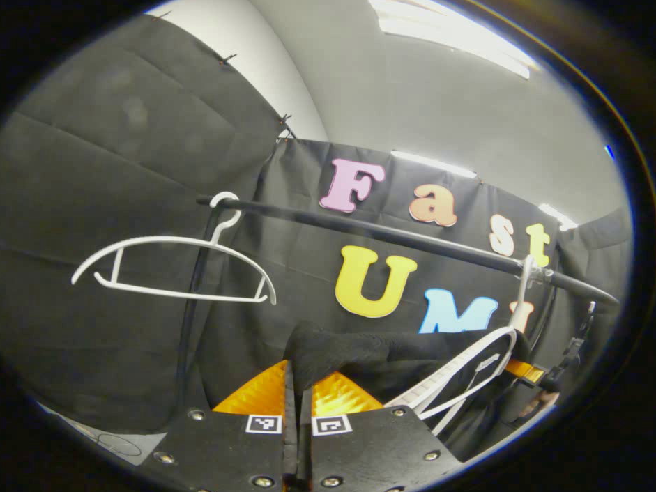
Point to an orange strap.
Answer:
(523, 370)

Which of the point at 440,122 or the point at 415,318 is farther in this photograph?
the point at 440,122

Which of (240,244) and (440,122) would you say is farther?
(440,122)

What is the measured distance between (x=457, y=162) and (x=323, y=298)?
9.504ft

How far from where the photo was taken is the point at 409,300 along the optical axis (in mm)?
883

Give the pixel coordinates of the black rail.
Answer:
[408,237]

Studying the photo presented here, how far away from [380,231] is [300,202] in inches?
36.49

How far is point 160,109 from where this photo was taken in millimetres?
492

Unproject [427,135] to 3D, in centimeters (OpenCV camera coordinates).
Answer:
(135.9, -161.0, 236.9)

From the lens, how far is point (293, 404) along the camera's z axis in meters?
0.07

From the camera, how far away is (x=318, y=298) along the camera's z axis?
36.34 inches

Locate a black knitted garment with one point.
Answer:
(352,352)

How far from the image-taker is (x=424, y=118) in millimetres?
2118

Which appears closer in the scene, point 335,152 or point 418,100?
point 335,152

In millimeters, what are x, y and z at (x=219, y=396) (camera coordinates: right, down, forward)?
(-476, 812, 725)

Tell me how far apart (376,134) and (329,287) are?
281.5cm

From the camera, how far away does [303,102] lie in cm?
226.3

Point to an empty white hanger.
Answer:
(171,270)

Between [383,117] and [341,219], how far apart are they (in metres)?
2.94

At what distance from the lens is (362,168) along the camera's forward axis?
1.16 m

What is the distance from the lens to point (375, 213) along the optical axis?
1067 millimetres
